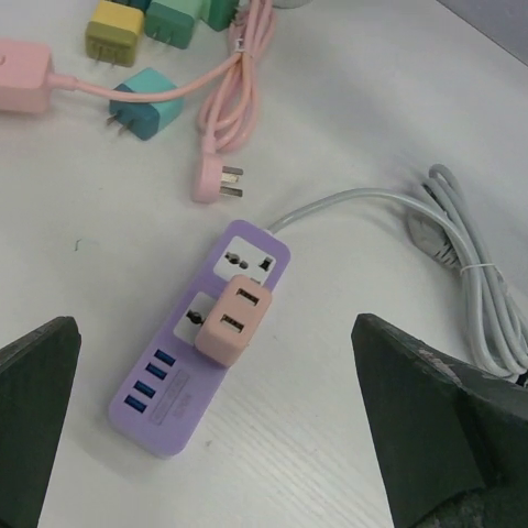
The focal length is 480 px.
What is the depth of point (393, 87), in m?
0.469
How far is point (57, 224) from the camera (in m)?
0.334
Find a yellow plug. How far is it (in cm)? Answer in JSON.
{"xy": [116, 26], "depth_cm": 38.6}
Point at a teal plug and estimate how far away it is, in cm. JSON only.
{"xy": [144, 118], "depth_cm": 35.9}
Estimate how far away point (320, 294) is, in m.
0.356
